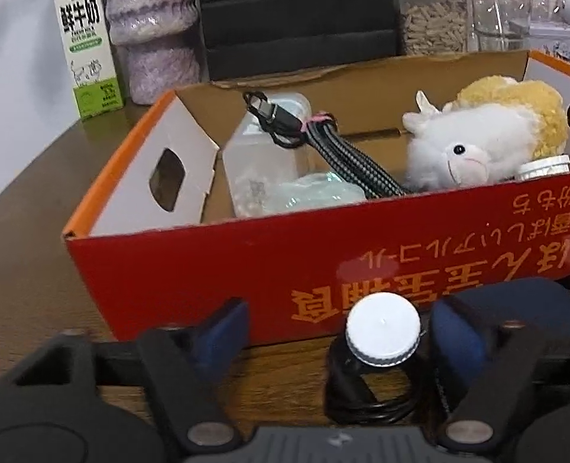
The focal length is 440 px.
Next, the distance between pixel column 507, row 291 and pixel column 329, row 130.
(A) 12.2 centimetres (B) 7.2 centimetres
A
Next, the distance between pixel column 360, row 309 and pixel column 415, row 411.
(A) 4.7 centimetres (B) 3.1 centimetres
A
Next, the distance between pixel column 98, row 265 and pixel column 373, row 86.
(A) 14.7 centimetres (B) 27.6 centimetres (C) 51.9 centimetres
B
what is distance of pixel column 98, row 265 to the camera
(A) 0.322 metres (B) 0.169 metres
B
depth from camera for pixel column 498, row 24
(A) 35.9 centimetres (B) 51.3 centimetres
B
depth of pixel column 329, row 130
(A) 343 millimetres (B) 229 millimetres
B
